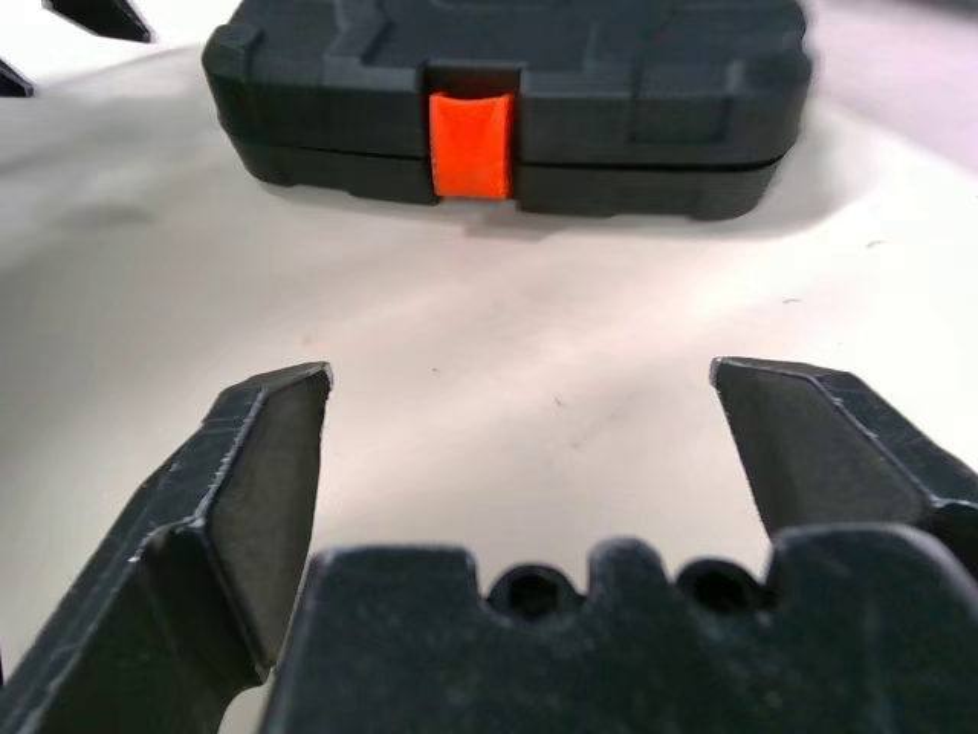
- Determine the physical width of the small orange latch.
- ~27 millimeters.
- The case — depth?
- ~194 millimeters.
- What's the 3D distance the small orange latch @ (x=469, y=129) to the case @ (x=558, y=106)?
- ~29 millimeters.
